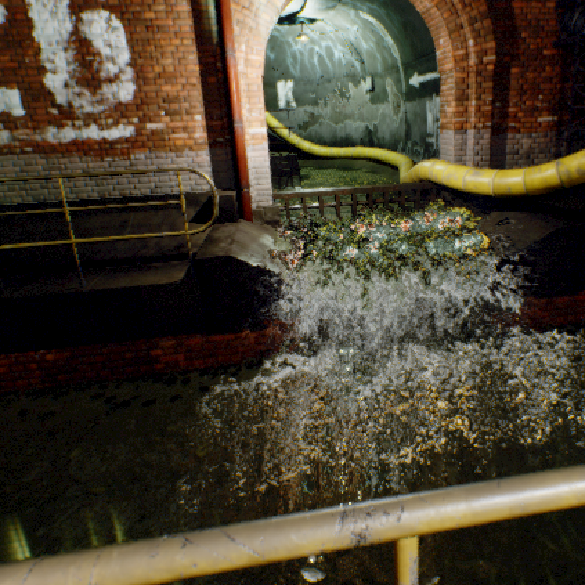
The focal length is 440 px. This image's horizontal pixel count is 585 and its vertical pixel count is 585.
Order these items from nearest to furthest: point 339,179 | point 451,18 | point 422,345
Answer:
point 422,345, point 451,18, point 339,179

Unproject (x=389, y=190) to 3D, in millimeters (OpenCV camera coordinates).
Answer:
(1757, -1865, 7677)

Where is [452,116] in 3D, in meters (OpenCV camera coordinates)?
(2.76, -3.03, 7.04)

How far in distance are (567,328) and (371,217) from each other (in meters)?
3.65

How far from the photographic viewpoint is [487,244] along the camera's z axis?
592 centimetres

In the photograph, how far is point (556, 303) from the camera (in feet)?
19.3

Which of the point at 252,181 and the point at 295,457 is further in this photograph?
the point at 252,181

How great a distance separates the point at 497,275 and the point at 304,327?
8.60ft

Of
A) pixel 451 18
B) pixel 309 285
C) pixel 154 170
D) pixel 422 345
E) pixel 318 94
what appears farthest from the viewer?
pixel 318 94

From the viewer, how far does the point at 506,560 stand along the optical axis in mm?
6749

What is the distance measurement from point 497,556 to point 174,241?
6696 mm

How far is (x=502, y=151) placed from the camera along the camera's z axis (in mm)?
7217

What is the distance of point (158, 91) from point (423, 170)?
15.1 ft

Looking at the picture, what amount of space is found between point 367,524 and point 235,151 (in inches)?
266

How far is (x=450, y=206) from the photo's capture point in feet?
24.6

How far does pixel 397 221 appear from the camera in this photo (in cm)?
818

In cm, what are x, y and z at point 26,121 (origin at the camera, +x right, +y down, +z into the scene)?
(-390, -259, 687)

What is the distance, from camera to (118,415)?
6.19 m

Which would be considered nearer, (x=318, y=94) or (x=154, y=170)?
(x=154, y=170)

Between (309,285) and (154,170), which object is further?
(309,285)

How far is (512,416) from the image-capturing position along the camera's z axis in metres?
6.55

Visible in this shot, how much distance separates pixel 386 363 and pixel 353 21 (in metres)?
10.3

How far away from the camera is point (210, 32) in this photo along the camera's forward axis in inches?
253
